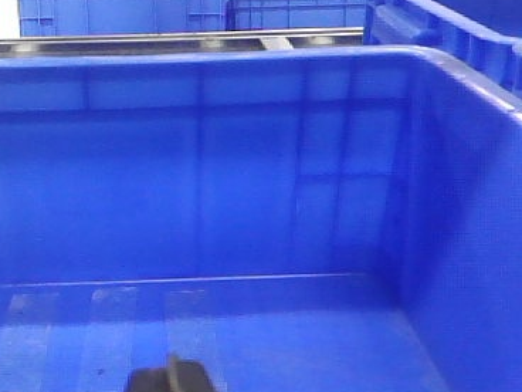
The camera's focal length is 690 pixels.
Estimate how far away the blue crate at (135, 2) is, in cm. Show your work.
Physical size ≈ 32.0 cm
Edges: (19, 6), (225, 1)
Size in the image = √((225 − 19)² + (6 − 1)²) = 206 px
Depth = focal length × physical size / size in the image = 690 × 32.0 / 206 = 107.2 cm
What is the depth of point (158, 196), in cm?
43.8
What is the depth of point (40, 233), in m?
0.448
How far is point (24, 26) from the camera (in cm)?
109.7
